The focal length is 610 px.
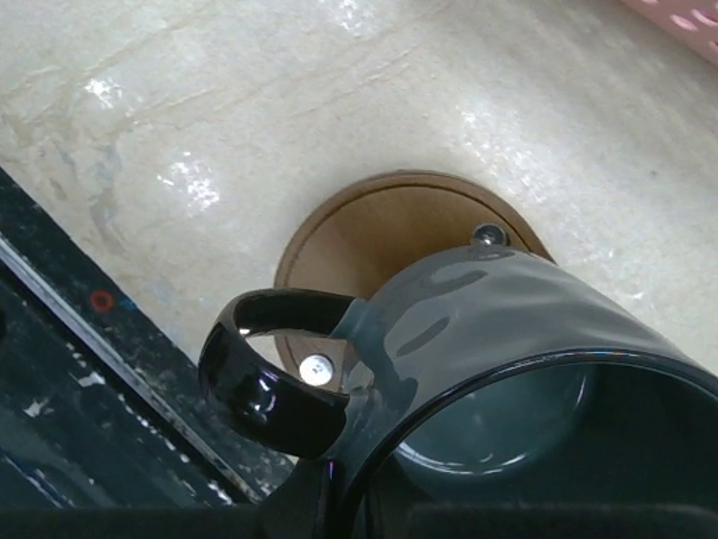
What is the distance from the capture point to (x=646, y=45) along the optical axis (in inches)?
8.19

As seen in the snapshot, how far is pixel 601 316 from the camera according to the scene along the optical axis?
0.398 ft

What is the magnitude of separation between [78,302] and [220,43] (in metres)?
0.123

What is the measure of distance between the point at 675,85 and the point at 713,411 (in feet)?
0.438

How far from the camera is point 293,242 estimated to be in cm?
20.8

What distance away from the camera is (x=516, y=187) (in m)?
0.224

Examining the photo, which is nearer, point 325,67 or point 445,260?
point 445,260

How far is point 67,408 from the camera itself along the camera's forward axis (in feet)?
0.857

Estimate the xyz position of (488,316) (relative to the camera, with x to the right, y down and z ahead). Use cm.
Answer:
(2.6, 1.0, 12.3)

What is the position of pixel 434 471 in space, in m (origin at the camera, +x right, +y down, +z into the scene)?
(0.022, 0.060, 0.177)

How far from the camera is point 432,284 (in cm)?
15.2

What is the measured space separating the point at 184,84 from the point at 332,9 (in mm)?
60

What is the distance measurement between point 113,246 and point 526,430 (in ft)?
0.563

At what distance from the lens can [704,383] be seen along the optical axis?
0.357 ft

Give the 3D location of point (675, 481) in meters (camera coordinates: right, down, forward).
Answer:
(0.075, 0.050, 0.140)

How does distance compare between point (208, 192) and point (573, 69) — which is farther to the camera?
point (208, 192)

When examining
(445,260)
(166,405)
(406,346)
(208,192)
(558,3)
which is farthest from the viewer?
(166,405)

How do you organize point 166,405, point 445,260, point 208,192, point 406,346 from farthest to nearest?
point 166,405 → point 208,192 → point 445,260 → point 406,346

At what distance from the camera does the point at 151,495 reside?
0.884 feet

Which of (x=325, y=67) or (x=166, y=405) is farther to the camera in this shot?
(x=166, y=405)

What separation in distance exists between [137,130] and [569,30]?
0.160 m

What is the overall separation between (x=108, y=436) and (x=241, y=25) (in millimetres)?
180

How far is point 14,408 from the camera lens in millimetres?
262
